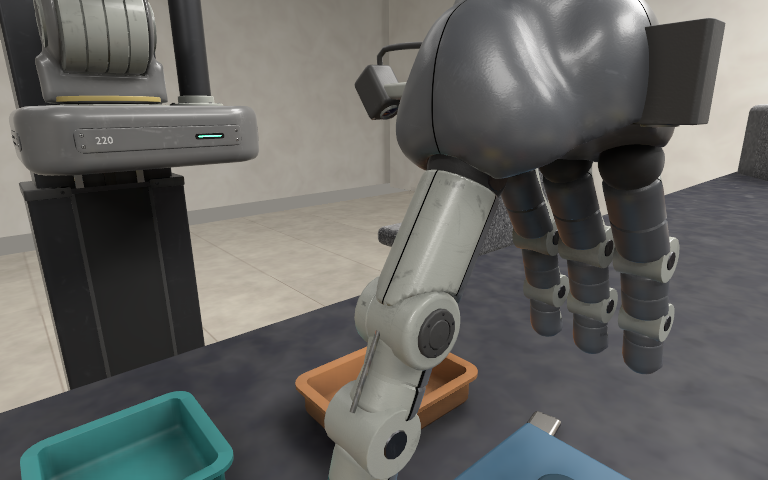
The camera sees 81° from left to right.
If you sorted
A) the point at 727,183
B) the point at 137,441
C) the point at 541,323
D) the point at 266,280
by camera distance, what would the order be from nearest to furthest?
1. the point at 541,323
2. the point at 137,441
3. the point at 727,183
4. the point at 266,280

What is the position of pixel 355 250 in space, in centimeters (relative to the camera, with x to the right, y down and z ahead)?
(-22.1, 8.1, 350.0)

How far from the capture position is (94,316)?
2.457ft

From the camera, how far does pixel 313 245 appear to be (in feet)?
11.965

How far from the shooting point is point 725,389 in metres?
0.473

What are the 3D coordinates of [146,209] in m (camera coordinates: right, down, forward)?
(-0.404, -0.052, 0.768)

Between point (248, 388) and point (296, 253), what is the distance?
3.004 meters

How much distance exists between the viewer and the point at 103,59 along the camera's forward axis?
57.6 cm

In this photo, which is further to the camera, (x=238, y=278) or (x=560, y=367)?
(x=238, y=278)

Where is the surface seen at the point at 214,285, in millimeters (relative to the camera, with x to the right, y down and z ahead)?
(-1059, 284, 2816)

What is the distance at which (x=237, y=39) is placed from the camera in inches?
196.06

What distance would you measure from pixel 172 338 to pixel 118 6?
55.4cm

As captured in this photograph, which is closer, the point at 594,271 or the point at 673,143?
the point at 594,271

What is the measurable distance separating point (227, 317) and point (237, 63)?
3.660 metres

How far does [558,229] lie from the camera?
24.5cm

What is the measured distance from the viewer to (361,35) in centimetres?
600.6

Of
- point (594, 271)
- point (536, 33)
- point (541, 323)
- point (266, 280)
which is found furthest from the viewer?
point (266, 280)

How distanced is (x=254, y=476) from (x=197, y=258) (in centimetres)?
324.9

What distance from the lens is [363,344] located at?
22.62 inches

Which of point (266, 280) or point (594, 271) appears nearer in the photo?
point (594, 271)

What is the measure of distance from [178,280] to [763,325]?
3.011 ft

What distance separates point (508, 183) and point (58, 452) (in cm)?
40.1

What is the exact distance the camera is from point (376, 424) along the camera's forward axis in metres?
0.151
